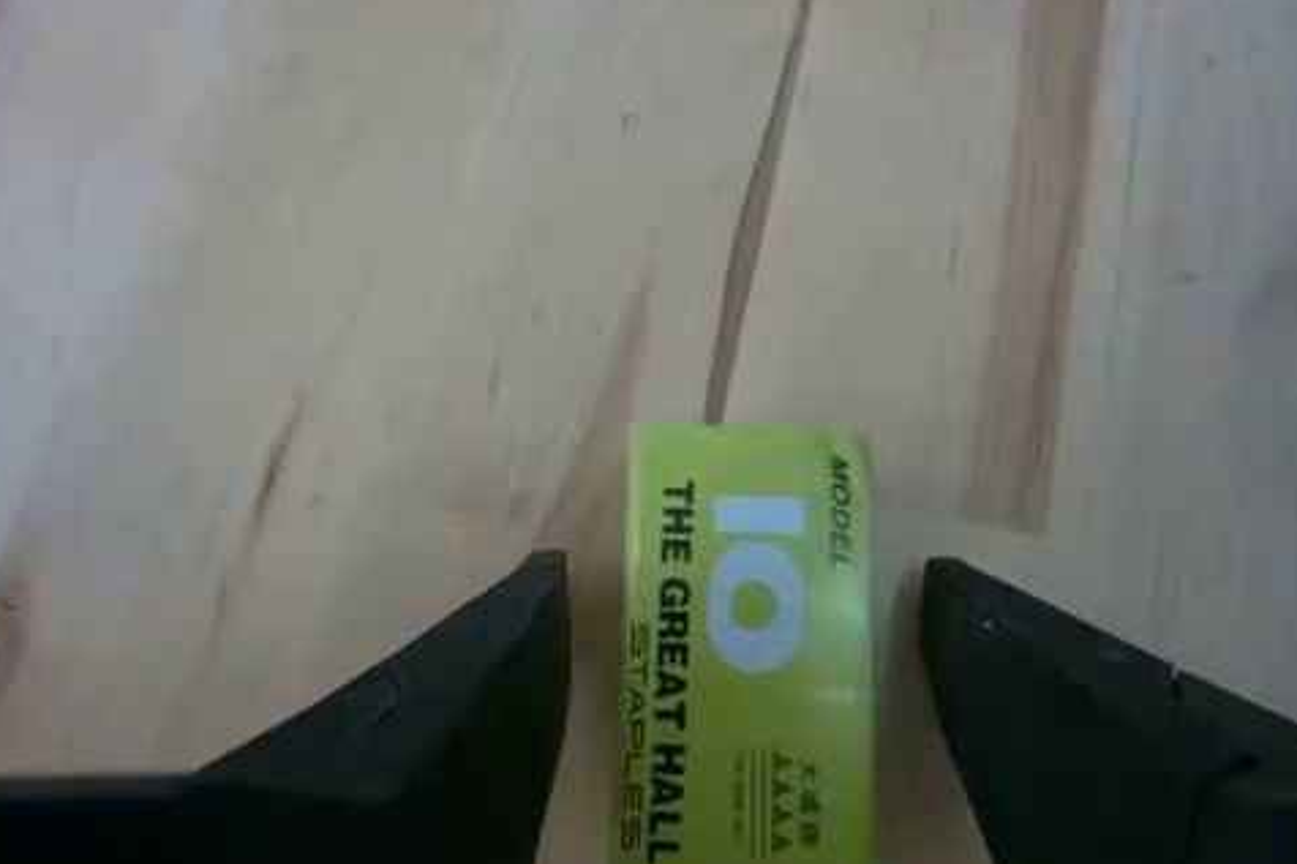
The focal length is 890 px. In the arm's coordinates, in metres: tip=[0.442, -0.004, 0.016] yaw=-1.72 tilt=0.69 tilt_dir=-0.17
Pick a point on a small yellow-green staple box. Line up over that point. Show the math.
Small yellow-green staple box: at (745, 666)
Spot straight below the gripper: (751, 595)
Error right in the picture ≈ -0.002 m
Error up in the picture ≈ -0.009 m
Picture right, in the arm's axes = (cos(yaw), sin(yaw)) = (cos(-1.72), sin(-1.72)) = (-0.149, -0.989)
Picture up, in the arm's axes = (-sin(yaw), cos(yaw)) = (0.989, -0.149)
Move = error right × picture right + error up × picture up = -0.002 × (-0.149, -0.989) + (-0.009) × (0.989, -0.149) = (-0.009, 0.003) m
Goal = tip + move = (0.442, -0.004) + (-0.009, 0.003) = (0.433, -0.001) m
Distance to move = √((-0.009)² + 0.003²) = 0.009 m
Lined up before the move (within 0.02 m)? 0.009 < 0.02, so yes
